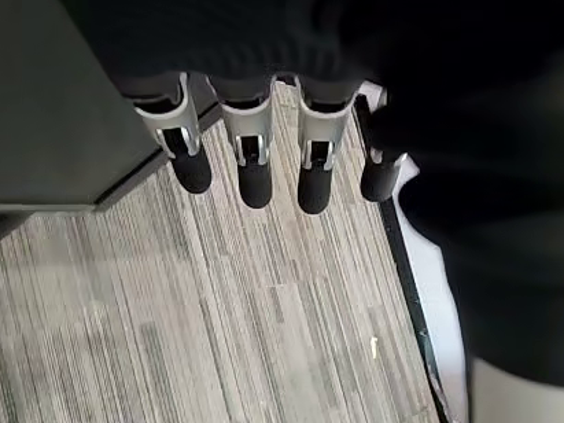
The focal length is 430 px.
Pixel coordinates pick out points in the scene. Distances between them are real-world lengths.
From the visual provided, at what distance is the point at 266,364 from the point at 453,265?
0.812 meters

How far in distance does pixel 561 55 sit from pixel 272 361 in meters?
0.849

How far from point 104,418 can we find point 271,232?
517mm

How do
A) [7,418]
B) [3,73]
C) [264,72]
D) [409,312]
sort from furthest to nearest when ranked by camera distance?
1. [409,312]
2. [7,418]
3. [3,73]
4. [264,72]

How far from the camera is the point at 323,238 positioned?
1106 mm

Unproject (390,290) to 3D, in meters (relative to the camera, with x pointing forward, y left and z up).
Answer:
(1.247, -0.324, -0.235)

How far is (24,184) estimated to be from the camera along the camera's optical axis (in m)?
0.388

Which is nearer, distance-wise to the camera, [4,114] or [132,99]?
[132,99]

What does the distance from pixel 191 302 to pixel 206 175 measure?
0.633 m

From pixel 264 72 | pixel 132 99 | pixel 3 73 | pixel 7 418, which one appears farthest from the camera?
pixel 7 418

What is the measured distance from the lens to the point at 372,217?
1326mm

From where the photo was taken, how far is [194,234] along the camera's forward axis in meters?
0.826

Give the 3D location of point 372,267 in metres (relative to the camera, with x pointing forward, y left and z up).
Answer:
(1.223, -0.263, -0.161)

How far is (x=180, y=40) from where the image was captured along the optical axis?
0.264ft

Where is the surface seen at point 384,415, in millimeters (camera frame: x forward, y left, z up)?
(1025, -260, -515)

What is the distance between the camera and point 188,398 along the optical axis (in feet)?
2.232

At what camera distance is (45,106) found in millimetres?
289

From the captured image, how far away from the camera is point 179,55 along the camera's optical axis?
0.276 ft

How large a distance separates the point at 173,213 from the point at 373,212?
2.389ft

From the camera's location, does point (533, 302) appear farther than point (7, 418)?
No

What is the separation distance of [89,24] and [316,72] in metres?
0.040

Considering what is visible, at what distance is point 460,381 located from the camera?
118.5 cm

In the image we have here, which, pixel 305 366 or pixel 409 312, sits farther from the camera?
pixel 409 312
